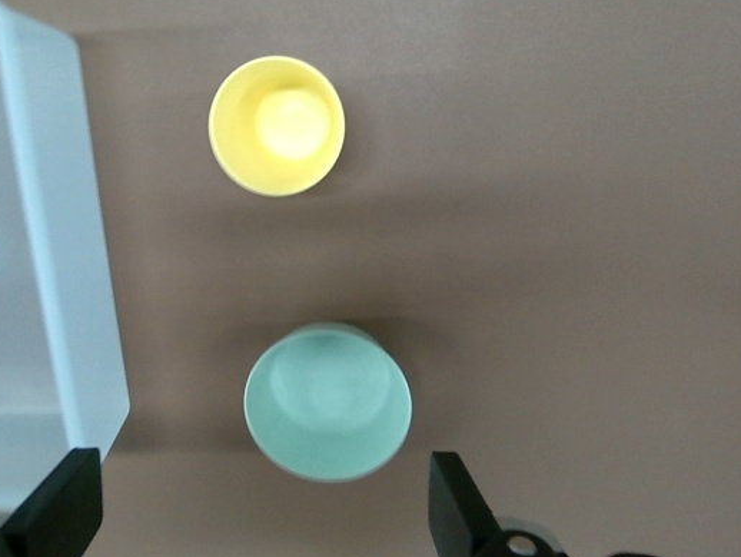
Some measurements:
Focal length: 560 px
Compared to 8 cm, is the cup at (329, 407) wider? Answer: Yes
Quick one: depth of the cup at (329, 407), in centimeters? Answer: The camera is 44.7 cm from the cup at (329, 407).
